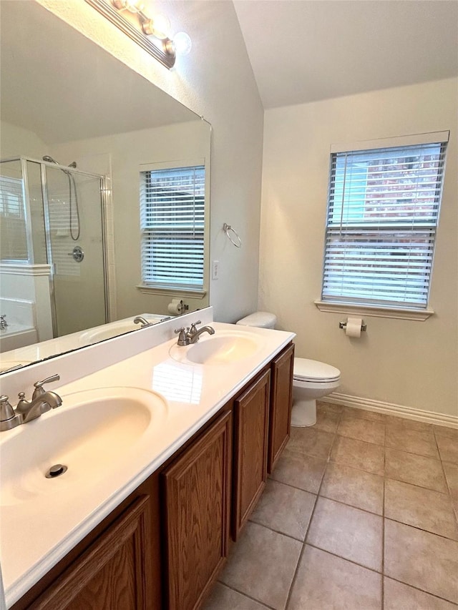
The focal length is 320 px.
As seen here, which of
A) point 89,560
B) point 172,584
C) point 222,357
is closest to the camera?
point 89,560

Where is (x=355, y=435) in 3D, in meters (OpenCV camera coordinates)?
(0.91, 0.94, 2.33)

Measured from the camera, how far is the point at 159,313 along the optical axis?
163cm

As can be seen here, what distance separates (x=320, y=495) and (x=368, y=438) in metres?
0.73

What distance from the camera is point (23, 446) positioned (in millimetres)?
821

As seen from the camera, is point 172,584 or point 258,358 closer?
point 172,584

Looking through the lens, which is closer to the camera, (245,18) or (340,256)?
(245,18)

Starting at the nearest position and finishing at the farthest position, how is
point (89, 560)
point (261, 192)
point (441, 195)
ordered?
1. point (89, 560)
2. point (441, 195)
3. point (261, 192)

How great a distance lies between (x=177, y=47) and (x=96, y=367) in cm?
152

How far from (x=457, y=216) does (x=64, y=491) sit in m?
2.65

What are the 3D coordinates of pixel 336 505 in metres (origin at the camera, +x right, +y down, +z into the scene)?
(0.56, 1.05, 1.70)

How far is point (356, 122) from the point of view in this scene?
2.38 meters

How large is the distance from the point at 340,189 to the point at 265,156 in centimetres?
68

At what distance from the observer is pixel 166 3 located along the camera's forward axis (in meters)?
1.45

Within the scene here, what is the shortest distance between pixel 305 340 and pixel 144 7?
2364mm

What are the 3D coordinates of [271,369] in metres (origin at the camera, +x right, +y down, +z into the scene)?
(0.21, 0.31, 1.56)

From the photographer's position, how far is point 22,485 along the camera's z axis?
0.79 meters

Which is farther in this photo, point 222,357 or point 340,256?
point 340,256

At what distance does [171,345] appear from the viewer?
1601mm

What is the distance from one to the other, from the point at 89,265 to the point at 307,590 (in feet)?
5.00

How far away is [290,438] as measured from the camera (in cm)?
225

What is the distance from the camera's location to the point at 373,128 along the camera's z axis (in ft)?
7.70

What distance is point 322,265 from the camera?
2.65 metres
